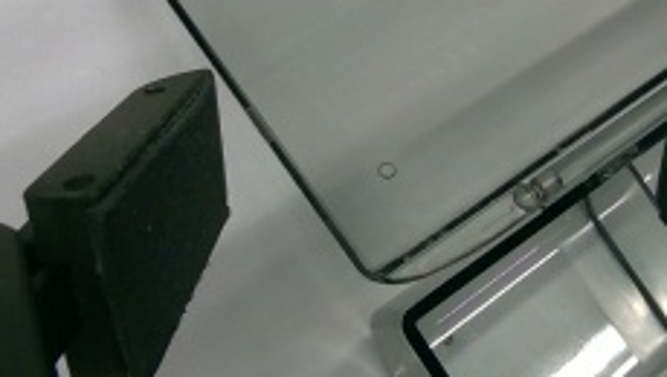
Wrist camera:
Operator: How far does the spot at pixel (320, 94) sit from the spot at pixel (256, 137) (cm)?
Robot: 2 cm.
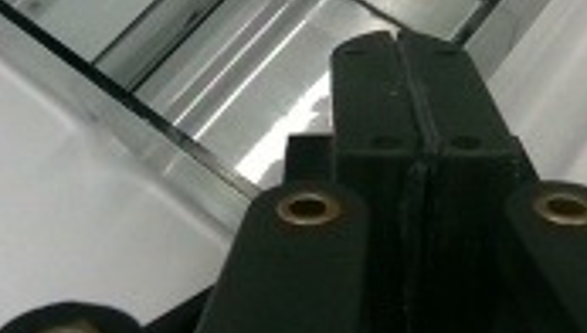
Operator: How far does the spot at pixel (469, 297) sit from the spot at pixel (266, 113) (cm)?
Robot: 9 cm.
